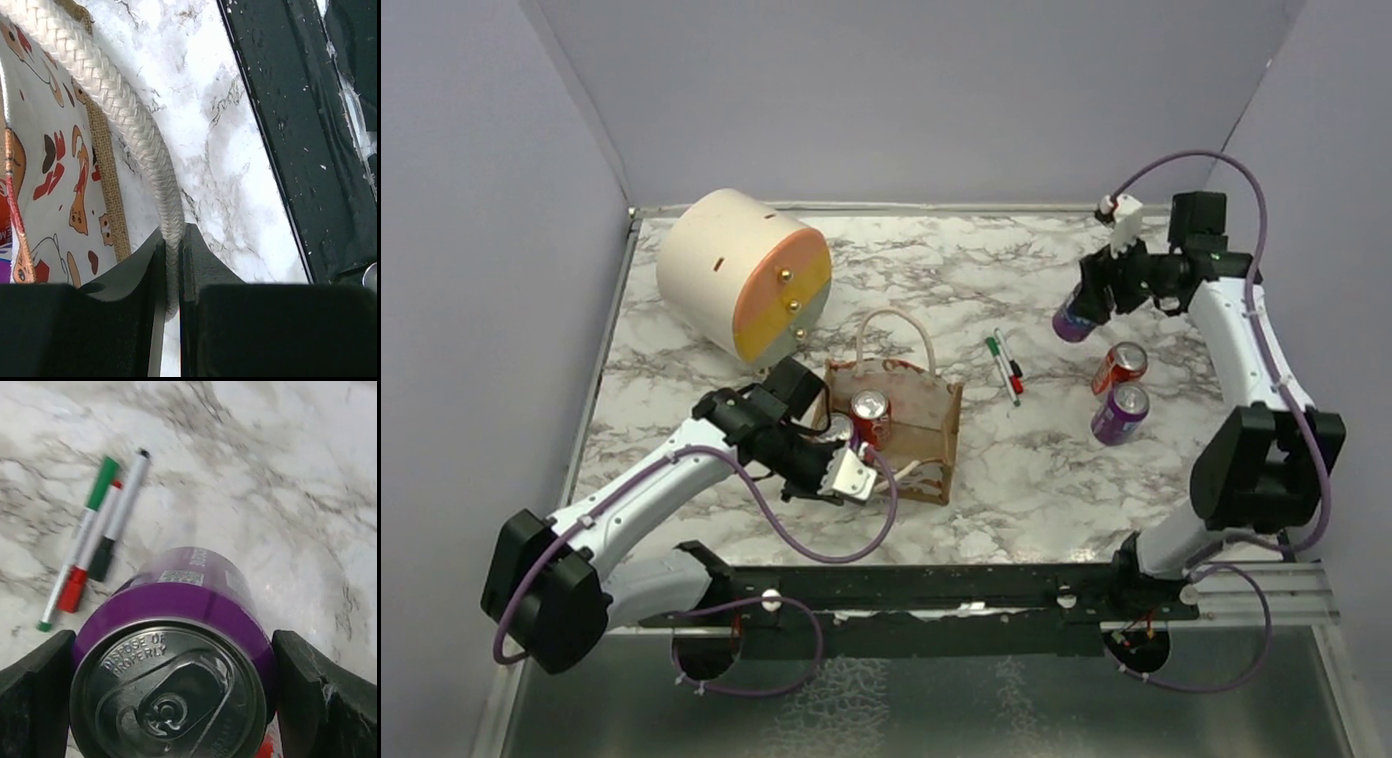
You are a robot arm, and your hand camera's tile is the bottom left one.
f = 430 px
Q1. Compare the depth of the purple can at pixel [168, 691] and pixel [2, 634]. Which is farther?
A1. Pixel [2, 634].

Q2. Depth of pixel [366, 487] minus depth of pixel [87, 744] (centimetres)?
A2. Approx. 20.4 cm.

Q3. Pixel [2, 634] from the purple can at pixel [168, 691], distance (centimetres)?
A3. Approx. 26.6 cm.

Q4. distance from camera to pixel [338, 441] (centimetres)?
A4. Approx. 32.2 cm.

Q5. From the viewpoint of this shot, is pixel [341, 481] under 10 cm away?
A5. No.

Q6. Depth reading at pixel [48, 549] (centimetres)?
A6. Approx. 33.5 cm.

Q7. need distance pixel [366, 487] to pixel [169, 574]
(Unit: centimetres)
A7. Approx. 24.1 cm.

